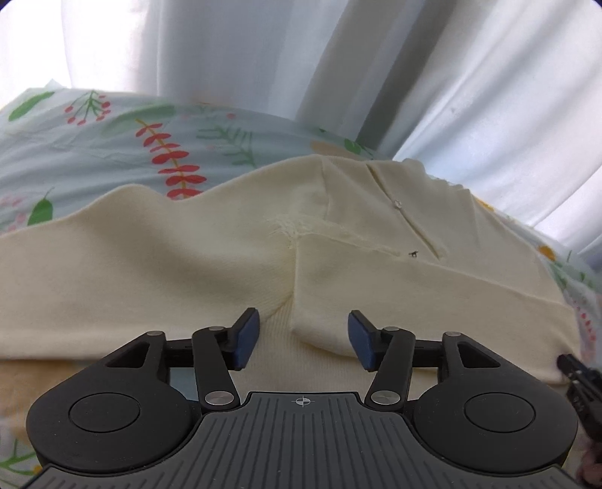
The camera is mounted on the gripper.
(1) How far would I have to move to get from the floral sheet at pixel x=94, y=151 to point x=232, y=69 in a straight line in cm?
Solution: 17.3 cm
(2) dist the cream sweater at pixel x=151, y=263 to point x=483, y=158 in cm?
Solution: 41.9 cm
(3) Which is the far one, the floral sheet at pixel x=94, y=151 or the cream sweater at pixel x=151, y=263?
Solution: the floral sheet
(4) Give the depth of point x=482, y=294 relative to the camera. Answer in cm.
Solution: 23.0 cm
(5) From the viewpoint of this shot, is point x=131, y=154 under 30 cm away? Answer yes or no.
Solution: yes
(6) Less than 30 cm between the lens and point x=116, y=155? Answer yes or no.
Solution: yes
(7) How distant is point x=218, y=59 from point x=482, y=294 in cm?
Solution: 37.0 cm
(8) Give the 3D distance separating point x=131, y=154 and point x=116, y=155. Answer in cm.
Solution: 1.5 cm
